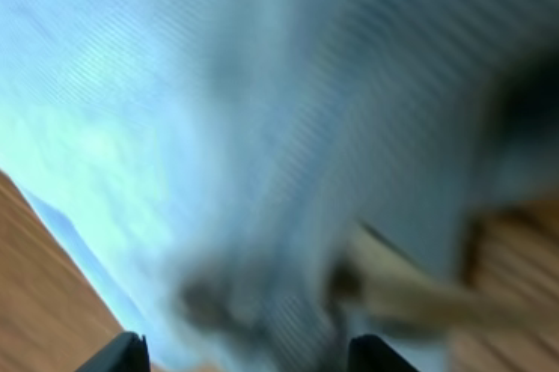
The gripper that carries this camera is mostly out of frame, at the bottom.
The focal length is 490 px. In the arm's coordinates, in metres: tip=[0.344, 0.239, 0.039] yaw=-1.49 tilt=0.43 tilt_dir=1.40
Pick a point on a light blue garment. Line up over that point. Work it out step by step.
Light blue garment: at (222, 74)
Where the gripper would land: (315, 258)
Offset right in the image ≈ -0.028 m
Offset up in the image ≈ 0.048 m
Image right, in the arm's axes = (cos(yaw), sin(yaw)) = (cos(-1.49), sin(-1.49)) = (0.081, -0.997)
Image up, in the arm's axes = (-sin(yaw), cos(yaw)) = (0.997, 0.081)
Move = offset right * image right + offset up * image up = -0.028 * (0.081, -0.997) + 0.048 * (0.997, 0.081) = (0.046, 0.032) m
Goal = tip + move = (0.344, 0.239) + (0.046, 0.032) = (0.390, 0.271) m
Length of the move = sqrt(0.046^2 + 0.032^2) = 0.056 m
Lined up before the move (within 0.02 m)? 0.056 >= 0.02, so no
